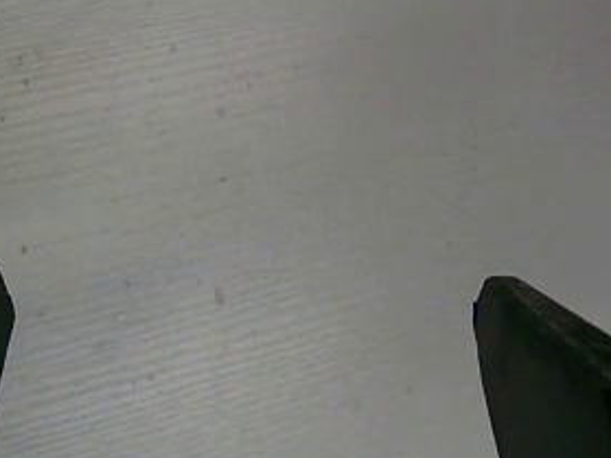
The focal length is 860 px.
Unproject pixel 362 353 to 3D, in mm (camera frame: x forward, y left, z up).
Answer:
(330, -21, -47)

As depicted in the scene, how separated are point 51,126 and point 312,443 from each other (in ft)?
0.490

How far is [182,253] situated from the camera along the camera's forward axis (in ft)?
0.970

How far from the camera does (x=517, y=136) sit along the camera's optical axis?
356mm

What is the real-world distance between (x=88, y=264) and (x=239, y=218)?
0.182ft

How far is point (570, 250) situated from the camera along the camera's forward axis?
0.372 metres

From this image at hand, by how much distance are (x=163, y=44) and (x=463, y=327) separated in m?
0.163

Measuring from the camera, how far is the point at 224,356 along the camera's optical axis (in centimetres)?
30.5

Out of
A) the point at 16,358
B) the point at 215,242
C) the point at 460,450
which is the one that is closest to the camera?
the point at 16,358

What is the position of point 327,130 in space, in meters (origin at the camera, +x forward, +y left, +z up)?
(0.317, -0.008, 0.036)

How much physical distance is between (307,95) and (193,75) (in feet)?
0.144

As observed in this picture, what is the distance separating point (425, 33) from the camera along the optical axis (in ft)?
1.091

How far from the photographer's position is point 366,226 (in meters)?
0.327

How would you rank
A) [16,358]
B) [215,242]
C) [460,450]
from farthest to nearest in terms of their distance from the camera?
1. [460,450]
2. [215,242]
3. [16,358]

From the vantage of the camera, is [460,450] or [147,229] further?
[460,450]

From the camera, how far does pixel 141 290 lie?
290 mm

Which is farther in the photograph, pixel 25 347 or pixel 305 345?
pixel 305 345

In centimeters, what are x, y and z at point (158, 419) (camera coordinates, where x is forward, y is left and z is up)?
(29.6, 5.1, -6.5)

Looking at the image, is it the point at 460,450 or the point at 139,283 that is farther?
the point at 460,450

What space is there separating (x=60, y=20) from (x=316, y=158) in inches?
4.04

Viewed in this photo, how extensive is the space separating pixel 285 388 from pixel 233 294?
0.135 feet

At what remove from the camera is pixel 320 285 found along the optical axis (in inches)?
12.61

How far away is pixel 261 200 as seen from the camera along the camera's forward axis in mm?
307
